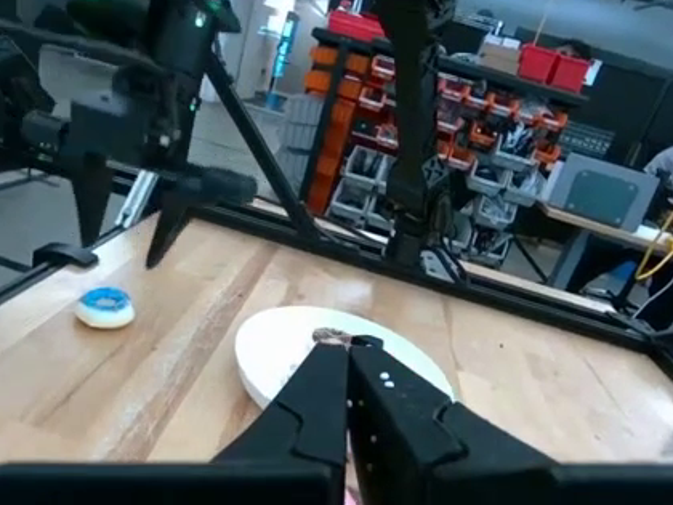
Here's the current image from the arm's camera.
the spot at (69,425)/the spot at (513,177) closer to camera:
the spot at (69,425)
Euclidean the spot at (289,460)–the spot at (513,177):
223 cm
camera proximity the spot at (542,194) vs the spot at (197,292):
the spot at (197,292)
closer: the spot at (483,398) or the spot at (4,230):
the spot at (483,398)
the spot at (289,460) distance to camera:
6 cm
